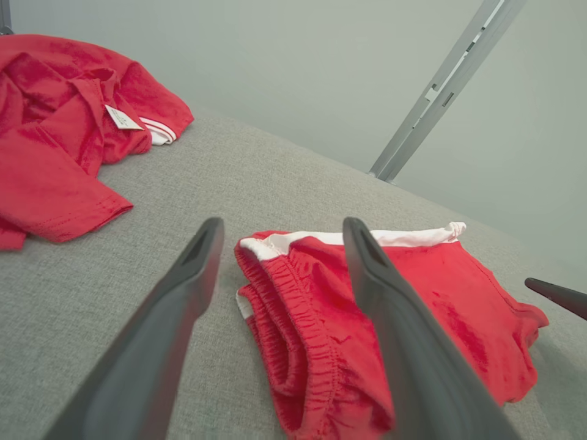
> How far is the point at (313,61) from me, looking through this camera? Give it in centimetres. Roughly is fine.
66
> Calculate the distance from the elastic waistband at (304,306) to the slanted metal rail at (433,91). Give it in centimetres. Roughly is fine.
70
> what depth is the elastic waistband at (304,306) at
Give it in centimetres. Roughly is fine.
18
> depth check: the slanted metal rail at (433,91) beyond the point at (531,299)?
yes
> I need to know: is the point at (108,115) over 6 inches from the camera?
yes
